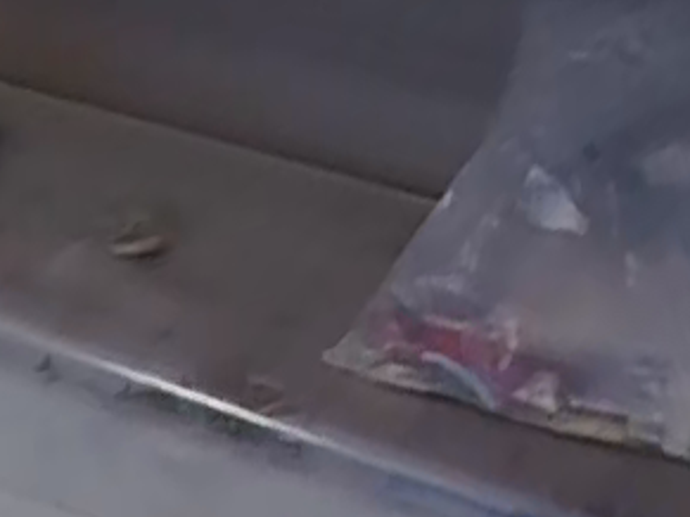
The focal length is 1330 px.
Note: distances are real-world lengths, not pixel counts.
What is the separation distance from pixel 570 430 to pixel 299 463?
0.157 meters

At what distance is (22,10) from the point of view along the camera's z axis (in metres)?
1.049

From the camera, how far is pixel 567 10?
91.2 cm

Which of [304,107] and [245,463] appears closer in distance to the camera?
[245,463]

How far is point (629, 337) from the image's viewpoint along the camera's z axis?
0.808m

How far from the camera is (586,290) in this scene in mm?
807

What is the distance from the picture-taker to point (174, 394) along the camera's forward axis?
791 millimetres

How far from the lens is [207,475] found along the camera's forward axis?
2.651ft

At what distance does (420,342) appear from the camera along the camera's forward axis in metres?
0.788

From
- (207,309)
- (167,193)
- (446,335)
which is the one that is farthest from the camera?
(167,193)

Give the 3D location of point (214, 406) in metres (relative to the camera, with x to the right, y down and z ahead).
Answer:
(-0.077, 0.088, 0.786)

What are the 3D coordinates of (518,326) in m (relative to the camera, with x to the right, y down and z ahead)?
(0.101, 0.040, 0.792)

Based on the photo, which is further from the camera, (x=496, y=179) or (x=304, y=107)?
(x=304, y=107)

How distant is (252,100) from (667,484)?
47.1 centimetres

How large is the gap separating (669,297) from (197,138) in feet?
1.380

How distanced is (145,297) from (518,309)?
252mm

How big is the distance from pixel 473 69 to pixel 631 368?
362 mm

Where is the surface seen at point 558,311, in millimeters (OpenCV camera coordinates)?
(126, 32, 801)

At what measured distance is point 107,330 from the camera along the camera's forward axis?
0.846 meters

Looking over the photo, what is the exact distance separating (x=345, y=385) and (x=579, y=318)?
0.477 feet

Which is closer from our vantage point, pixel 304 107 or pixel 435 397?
pixel 435 397

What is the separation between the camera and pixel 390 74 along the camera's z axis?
105.6 cm

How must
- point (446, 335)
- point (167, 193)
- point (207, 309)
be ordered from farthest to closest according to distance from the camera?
1. point (167, 193)
2. point (207, 309)
3. point (446, 335)
